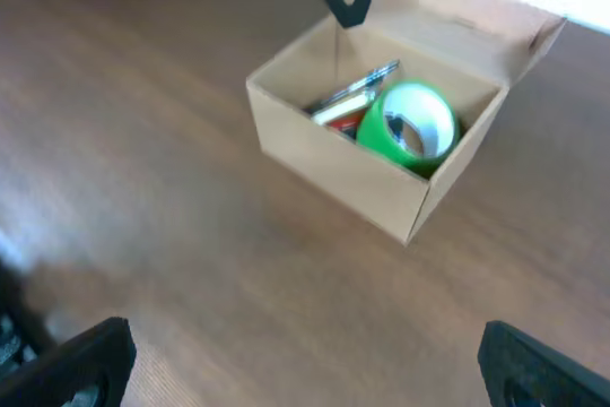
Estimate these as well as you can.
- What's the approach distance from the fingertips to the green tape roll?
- 34.1cm
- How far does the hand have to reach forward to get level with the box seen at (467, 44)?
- 33.2cm
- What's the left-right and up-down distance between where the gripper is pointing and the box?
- 16.0cm right / 6.3cm up
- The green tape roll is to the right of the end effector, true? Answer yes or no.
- yes
